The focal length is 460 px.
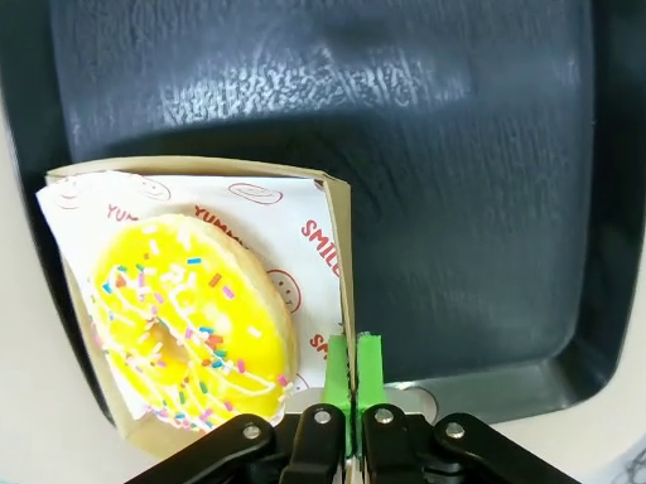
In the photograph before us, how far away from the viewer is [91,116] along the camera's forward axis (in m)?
0.189

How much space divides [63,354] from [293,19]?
0.234m

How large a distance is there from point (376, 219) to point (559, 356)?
0.135 m

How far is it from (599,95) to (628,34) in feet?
0.110

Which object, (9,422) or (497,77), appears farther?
(9,422)

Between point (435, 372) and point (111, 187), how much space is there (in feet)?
0.608

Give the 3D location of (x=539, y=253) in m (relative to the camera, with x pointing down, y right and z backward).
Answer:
(0.006, 0.107, -0.210)

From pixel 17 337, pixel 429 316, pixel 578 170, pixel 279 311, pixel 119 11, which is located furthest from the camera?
pixel 17 337

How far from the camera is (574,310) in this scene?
0.729ft

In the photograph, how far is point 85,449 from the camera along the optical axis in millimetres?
284

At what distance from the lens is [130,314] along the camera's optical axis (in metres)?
0.159

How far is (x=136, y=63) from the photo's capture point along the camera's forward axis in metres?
0.180

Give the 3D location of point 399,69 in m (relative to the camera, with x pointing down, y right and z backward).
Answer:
(-0.072, 0.031, -0.180)

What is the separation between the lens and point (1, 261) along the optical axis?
227 mm

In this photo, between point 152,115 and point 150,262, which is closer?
point 150,262

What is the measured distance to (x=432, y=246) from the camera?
0.210 metres

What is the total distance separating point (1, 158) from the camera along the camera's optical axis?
8.00 inches
